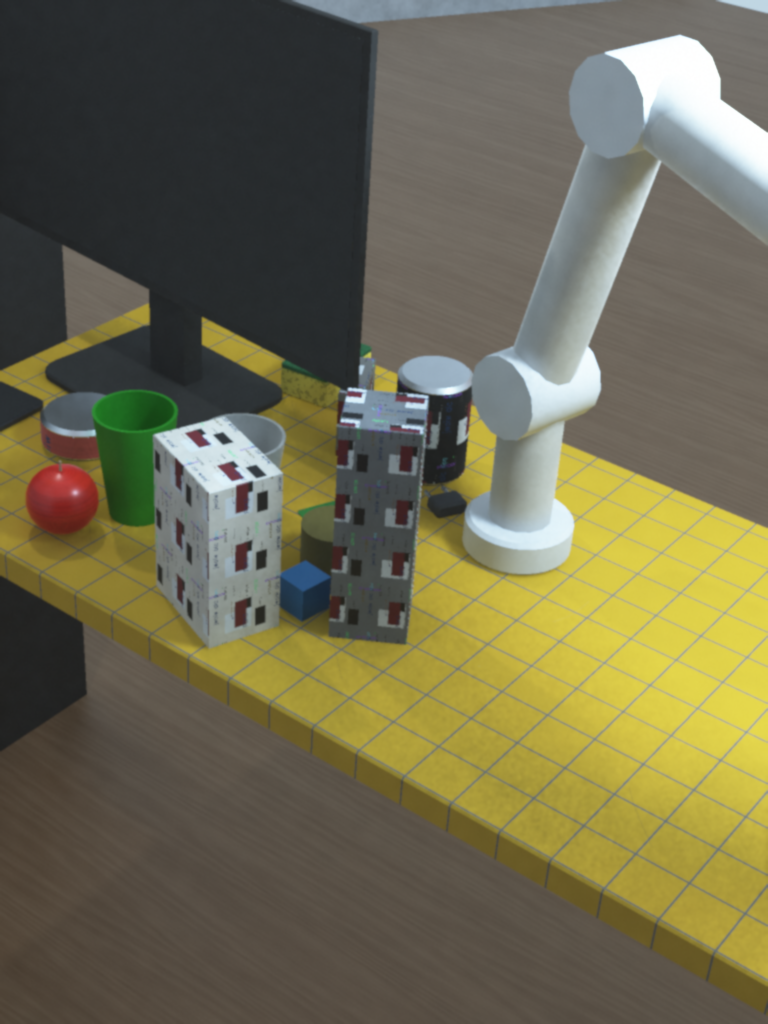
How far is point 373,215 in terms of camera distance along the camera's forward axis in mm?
4078

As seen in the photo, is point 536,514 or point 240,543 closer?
point 240,543

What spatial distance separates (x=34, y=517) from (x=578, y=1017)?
1002 mm

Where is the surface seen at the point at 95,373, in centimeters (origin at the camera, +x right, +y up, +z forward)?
(-30.8, 14.8, 174.8)

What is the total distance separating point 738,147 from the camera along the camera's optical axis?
44.42 inches

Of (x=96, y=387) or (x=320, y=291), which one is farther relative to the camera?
(x=96, y=387)

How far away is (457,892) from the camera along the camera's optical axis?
2201 mm

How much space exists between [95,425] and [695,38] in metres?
4.449

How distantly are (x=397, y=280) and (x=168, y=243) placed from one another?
2160mm

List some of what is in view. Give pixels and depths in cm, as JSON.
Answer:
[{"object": "can", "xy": [442, 413], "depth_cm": 156.9}, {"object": "box", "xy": [218, 530], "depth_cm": 132.2}]

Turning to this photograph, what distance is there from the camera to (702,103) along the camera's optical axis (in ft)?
3.839

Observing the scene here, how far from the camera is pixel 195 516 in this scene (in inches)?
52.49

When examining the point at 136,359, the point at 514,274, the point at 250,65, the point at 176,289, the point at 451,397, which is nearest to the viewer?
the point at 250,65

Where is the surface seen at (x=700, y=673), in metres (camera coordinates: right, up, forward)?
(0.269, -0.137, 1.395)

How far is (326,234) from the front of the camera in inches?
58.22

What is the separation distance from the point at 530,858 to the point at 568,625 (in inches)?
11.11

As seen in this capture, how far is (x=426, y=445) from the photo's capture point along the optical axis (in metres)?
1.588

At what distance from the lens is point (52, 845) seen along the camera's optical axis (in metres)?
2.230
